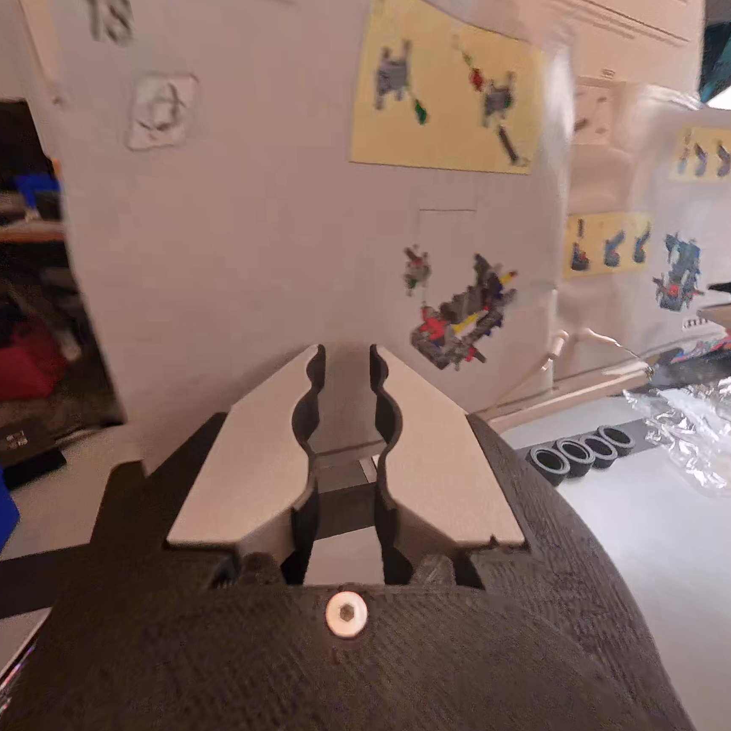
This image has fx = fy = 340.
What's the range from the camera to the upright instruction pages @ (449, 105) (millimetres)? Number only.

165

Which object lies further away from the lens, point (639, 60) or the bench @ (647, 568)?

bench @ (647, 568)

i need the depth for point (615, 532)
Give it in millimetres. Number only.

350

